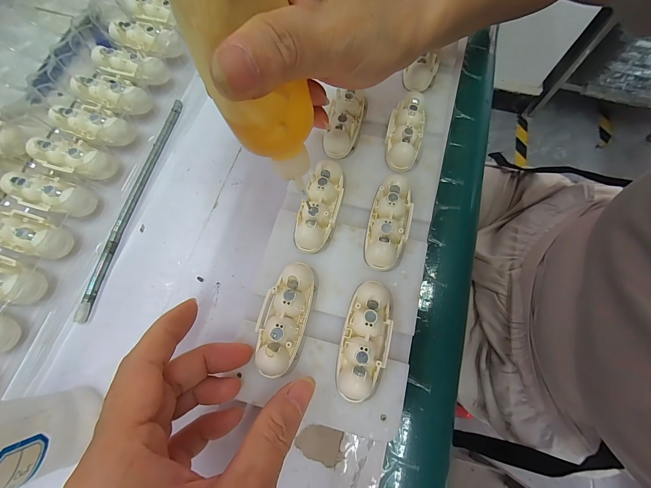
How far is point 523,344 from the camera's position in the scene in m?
0.320

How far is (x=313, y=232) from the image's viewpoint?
0.175m

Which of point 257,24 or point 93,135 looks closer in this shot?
point 257,24

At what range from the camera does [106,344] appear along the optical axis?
184mm

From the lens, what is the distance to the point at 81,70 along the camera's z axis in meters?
0.243

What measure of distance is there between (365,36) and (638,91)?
1.471 m

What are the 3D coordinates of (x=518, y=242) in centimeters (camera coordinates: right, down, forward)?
(23.9, -0.2, 35.7)

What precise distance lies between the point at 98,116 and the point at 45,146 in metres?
0.041

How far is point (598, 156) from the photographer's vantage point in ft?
3.944

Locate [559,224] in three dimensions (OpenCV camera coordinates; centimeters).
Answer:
(28.2, -2.4, 34.8)

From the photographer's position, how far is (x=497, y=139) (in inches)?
51.05

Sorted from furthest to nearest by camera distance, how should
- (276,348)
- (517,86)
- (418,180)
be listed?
(517,86) → (418,180) → (276,348)

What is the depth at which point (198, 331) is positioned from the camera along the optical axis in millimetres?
185

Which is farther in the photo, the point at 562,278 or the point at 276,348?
the point at 562,278

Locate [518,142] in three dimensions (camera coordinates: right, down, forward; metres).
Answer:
(0.843, -0.445, 1.263)

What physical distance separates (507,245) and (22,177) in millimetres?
469

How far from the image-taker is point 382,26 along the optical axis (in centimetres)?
12.1

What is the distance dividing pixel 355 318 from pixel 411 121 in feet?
0.463

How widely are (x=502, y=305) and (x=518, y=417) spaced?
4.86 inches

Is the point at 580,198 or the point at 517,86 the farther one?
the point at 517,86

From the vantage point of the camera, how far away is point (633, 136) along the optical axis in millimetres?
1215

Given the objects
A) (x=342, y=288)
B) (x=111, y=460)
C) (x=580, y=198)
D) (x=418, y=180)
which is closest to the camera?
(x=111, y=460)

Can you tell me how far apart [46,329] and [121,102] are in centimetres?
17.3
